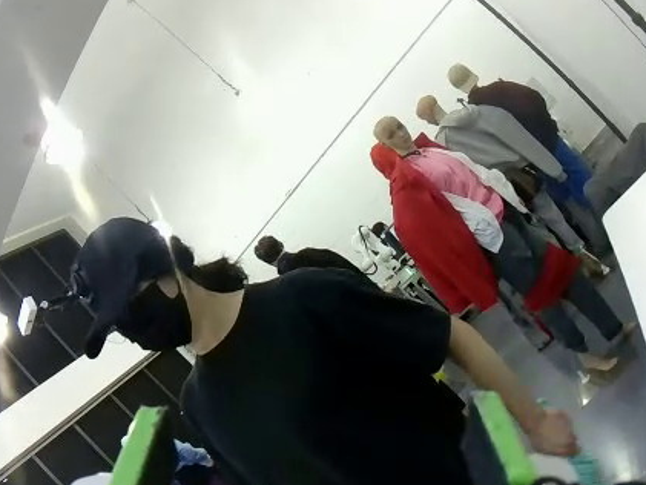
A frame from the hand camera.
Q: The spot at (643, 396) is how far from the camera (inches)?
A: ~76 inches.
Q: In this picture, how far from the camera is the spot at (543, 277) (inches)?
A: ~92 inches.
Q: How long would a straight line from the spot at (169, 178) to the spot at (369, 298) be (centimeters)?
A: ~576 centimeters.
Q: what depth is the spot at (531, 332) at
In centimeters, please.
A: ~315 centimeters.
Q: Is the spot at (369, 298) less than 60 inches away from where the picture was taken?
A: Yes.
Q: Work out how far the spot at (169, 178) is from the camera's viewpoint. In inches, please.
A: ~247 inches.
